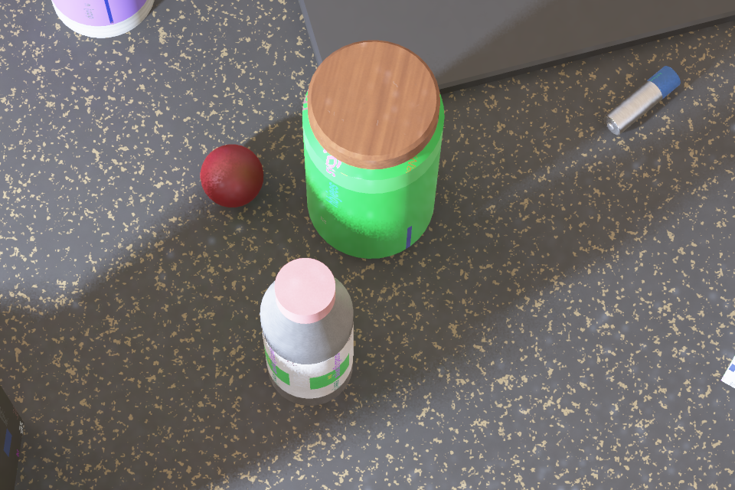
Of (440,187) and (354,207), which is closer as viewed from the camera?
(354,207)

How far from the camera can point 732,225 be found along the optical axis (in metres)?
1.054

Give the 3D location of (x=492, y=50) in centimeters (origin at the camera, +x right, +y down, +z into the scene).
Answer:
(7.4, -11.5, 107.8)

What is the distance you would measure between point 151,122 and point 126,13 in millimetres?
66

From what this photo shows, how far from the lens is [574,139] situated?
3.516 ft

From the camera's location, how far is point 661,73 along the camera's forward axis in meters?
1.072

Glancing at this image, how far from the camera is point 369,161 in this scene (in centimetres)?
91.4

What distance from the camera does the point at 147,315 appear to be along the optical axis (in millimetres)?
1031

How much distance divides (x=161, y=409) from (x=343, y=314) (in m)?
0.145

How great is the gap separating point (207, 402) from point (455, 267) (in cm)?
16.1

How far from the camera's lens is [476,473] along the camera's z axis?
1000mm

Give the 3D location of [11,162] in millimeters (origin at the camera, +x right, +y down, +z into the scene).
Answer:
(-208, -48, 1063)

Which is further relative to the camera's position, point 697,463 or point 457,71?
point 457,71

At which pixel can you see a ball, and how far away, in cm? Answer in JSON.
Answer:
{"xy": [232, 175], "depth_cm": 102.4}

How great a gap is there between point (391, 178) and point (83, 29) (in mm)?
256

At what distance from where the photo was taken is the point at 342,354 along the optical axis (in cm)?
95.2

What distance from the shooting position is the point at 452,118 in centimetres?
107.6

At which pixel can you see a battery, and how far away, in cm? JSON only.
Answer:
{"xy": [641, 100], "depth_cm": 106.6}
